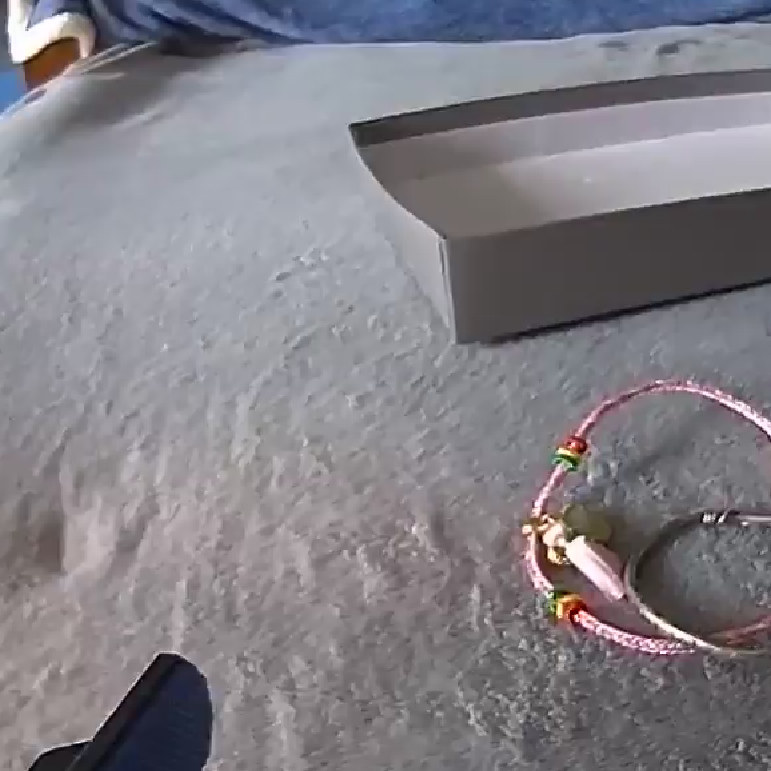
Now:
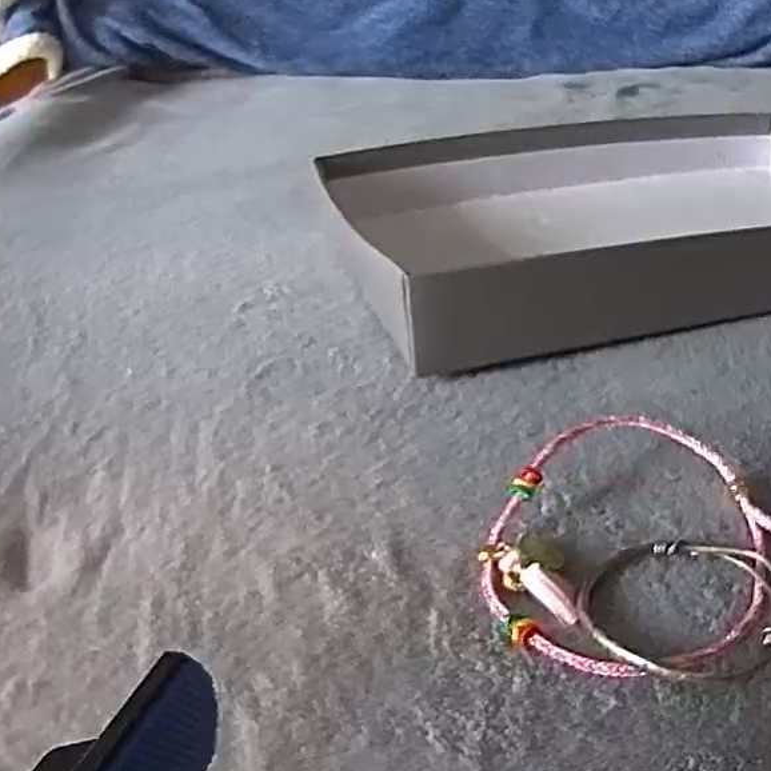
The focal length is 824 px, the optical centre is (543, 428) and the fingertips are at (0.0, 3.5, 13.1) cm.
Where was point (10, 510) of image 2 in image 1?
[45, 493]
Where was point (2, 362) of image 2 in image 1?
[37, 341]
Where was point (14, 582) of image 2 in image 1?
[49, 566]
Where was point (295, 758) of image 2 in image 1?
[333, 742]
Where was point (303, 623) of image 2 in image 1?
[342, 602]
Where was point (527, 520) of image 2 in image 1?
[572, 490]
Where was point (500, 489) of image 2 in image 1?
[544, 457]
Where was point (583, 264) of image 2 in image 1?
[626, 224]
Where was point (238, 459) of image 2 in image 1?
[275, 433]
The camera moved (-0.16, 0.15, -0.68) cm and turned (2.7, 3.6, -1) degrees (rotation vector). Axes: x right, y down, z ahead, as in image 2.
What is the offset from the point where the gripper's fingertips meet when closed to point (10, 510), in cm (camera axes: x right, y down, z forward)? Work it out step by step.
In image 1: (45, 493)
Lens distortion: too large to triangulate
Depth by eye ≈ 20.3 cm
Right of the camera ≈ -15.5 cm
Down from the camera ≈ 2.4 cm
From the fingertips = (right, down, depth) - fingertips = (-15.5, 2.4, 20.3) - (0.0, 3.5, 13.1) = (-15.5, -1.1, 7.2) cm
Would closing now pinch that exact spot? no
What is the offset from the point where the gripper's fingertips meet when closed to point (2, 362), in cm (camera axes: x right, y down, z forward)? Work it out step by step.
In image 1: (37, 341)
Lens distortion: too large to triangulate
Depth by eye ≈ 27.3 cm
Right of the camera ≈ -21.3 cm
Down from the camera ≈ -2.6 cm
From the fingertips = (right, down, depth) - fingertips = (-21.3, -2.6, 27.3) - (0.0, 3.5, 13.1) = (-21.3, -6.1, 14.2) cm
Would closing now pinch that exact spot? no
